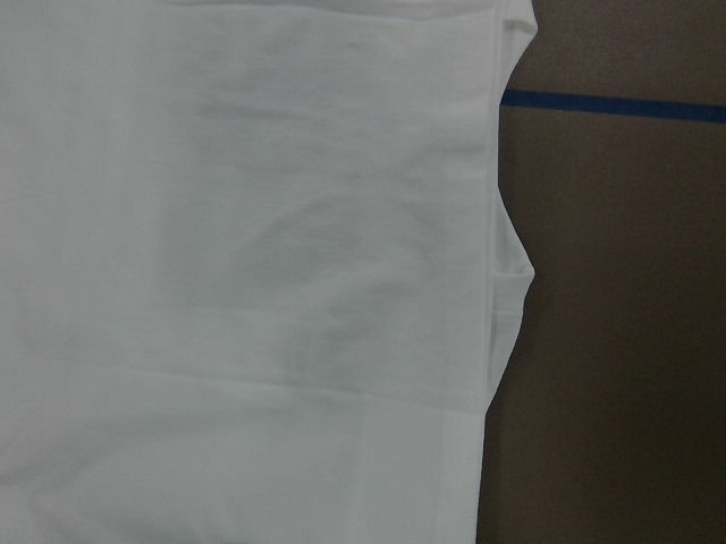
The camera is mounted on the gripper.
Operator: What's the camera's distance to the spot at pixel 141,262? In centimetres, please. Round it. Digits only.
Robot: 32
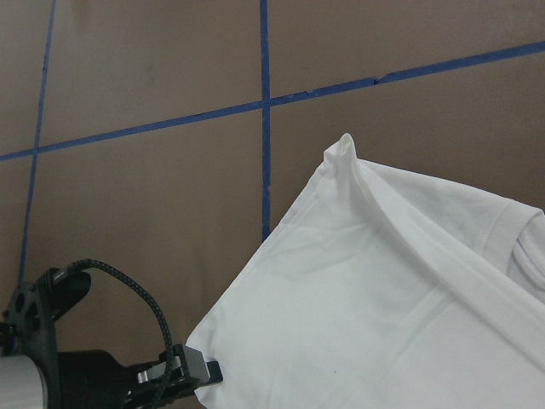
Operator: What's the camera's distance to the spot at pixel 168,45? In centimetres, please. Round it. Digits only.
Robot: 54
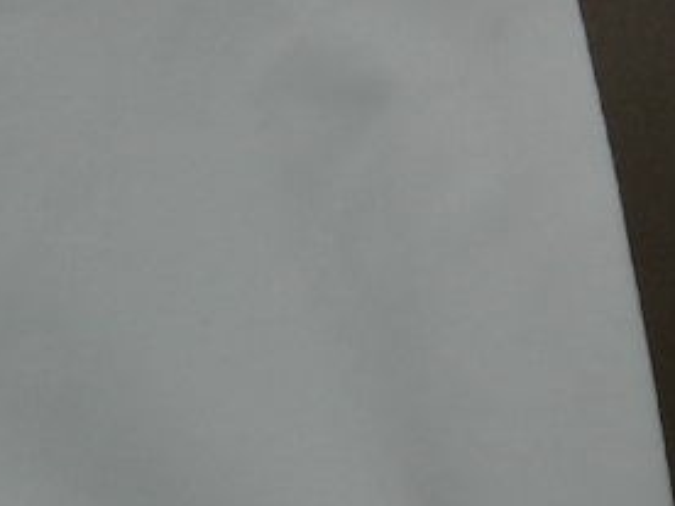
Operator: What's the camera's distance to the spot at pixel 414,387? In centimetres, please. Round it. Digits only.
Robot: 22
